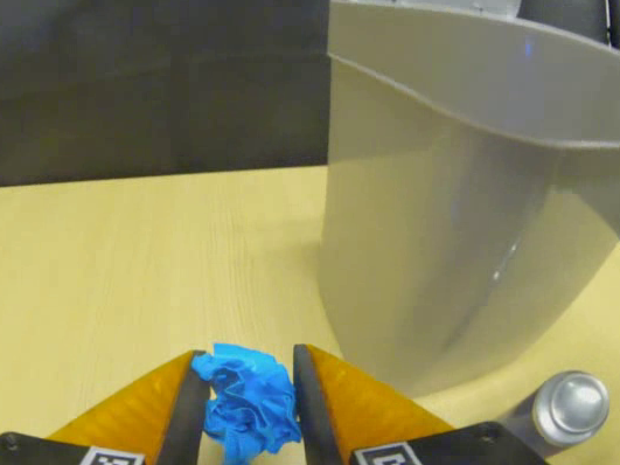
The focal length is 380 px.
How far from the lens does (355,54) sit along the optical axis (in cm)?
18.4

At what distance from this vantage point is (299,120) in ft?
1.951

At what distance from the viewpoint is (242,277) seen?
389mm

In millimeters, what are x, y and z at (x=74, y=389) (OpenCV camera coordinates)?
(-188, 159, 244)

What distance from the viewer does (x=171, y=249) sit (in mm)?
414

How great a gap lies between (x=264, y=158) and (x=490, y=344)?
498mm

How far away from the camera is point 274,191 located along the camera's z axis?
555 millimetres

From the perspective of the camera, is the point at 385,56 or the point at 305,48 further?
the point at 305,48

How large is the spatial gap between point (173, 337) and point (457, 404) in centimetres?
26.3

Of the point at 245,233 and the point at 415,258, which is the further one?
the point at 245,233

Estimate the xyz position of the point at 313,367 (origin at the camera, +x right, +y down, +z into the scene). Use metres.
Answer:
(0.003, 0.056, 0.128)

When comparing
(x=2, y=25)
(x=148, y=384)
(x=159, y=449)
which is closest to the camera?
(x=159, y=449)

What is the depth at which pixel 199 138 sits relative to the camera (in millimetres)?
564

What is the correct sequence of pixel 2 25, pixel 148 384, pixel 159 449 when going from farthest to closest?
pixel 2 25, pixel 148 384, pixel 159 449

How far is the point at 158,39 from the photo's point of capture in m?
0.441

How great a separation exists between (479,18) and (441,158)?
2.49 inches

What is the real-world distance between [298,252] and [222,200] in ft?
0.529

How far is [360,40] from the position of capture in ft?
0.575

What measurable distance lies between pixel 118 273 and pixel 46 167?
328 millimetres

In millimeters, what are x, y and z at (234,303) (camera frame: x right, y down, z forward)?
(-73, 80, 357)

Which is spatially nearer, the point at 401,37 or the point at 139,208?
the point at 401,37

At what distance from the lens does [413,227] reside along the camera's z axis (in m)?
0.173

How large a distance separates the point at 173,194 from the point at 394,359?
1.384ft
